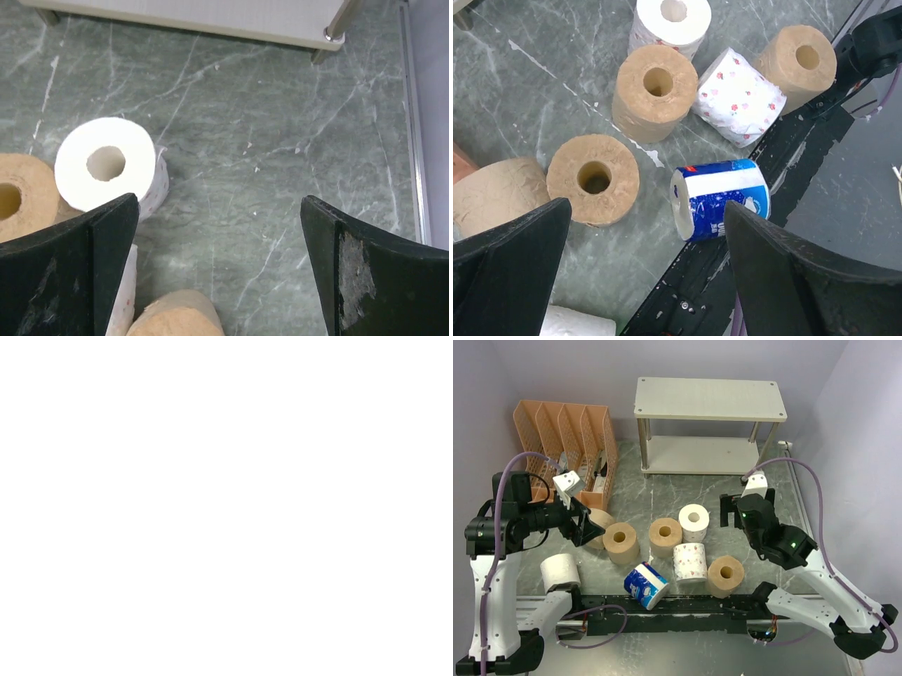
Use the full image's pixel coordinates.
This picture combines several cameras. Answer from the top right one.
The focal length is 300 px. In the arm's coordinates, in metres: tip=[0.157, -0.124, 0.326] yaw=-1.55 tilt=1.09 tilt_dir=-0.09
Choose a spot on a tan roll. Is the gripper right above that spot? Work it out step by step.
Tan roll: at (594, 179)
Going straight down, the gripper lands at: (621, 224)
Offset right in the picture ≈ -0.043 m
Offset up in the picture ≈ 0.058 m
Picture right, in the arm's axes = (cos(yaw), sin(yaw)) = (cos(-1.55), sin(-1.55)) = (0.021, -1.000)
Picture up, in the arm's axes = (-sin(yaw), cos(yaw)) = (1.000, 0.021)
Move = offset right × picture right + offset up × picture up = -0.043 × (0.021, -1.000) + 0.058 × (1.000, 0.021) = (0.057, 0.044) m
Target = tip + move = (0.157, -0.124) + (0.057, 0.044) = (0.214, -0.080) m
Distance to move = √(0.057² + 0.044²) = 0.072 m
Lined up (within 0.02 m)? 0.072 ≥ 0.02, so no
